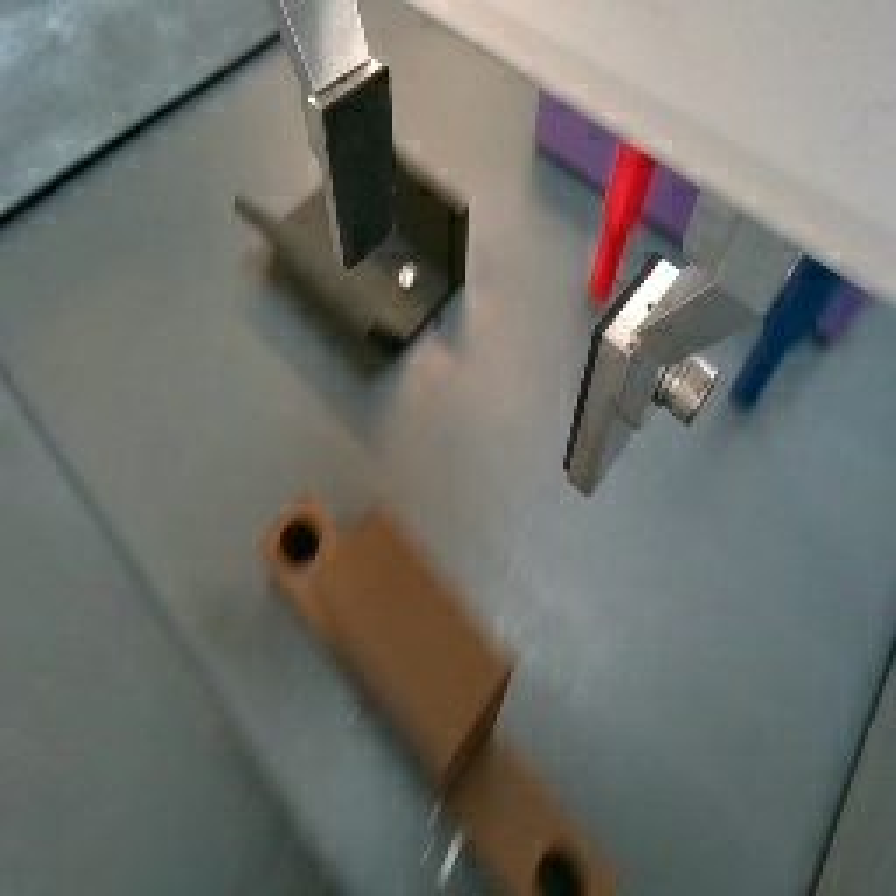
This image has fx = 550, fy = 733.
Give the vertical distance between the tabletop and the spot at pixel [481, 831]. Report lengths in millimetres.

Approx. 30 millimetres

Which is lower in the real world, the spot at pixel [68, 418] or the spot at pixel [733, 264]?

The spot at pixel [68, 418]

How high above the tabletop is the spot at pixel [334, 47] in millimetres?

Approx. 188 millimetres

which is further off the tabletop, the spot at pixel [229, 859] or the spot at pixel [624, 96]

The spot at pixel [624, 96]

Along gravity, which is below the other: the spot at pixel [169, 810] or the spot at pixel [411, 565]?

The spot at pixel [169, 810]

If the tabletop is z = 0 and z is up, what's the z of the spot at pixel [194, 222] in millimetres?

Approx. 0 millimetres

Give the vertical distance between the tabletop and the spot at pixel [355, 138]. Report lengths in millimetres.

Approx. 172 millimetres

